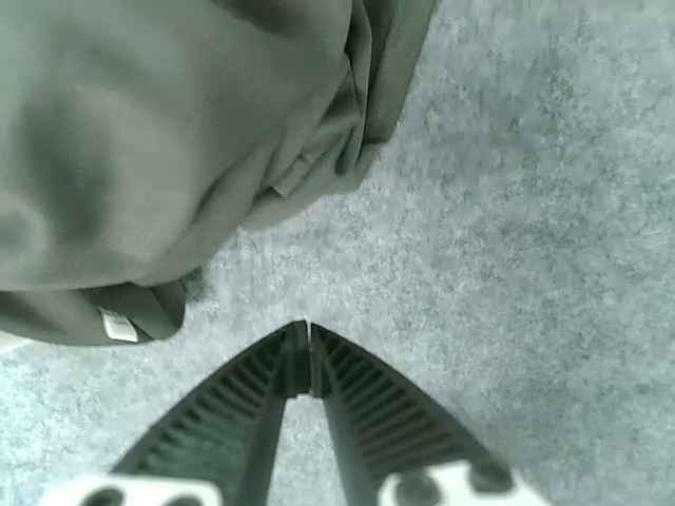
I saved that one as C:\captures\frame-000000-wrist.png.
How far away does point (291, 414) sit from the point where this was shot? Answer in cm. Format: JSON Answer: {"result_cm": 25.5}
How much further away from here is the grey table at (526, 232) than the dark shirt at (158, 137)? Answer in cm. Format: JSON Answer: {"result_cm": 12.1}
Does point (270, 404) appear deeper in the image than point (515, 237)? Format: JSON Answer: {"result": false}
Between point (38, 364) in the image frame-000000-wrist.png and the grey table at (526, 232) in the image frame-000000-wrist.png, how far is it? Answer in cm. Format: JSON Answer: {"result_cm": 26.5}
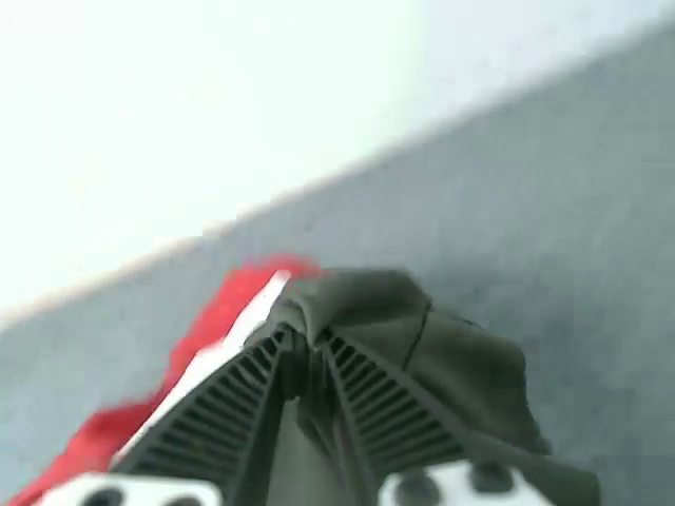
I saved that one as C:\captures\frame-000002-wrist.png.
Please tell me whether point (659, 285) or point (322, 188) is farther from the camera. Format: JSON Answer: {"result": "point (322, 188)"}
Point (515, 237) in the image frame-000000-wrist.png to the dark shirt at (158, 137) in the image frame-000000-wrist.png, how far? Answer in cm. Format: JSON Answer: {"result_cm": 18.1}
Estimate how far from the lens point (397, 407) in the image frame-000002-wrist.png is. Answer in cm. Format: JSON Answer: {"result_cm": 9.6}
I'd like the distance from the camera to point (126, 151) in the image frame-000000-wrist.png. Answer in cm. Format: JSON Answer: {"result_cm": 11.7}
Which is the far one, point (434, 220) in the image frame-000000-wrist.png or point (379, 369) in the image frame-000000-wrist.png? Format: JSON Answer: {"result": "point (434, 220) in the image frame-000000-wrist.png"}
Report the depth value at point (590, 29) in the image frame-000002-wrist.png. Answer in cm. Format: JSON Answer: {"result_cm": 44.2}
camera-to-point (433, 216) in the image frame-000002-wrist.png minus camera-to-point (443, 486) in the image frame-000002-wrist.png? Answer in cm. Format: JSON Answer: {"result_cm": 35.0}
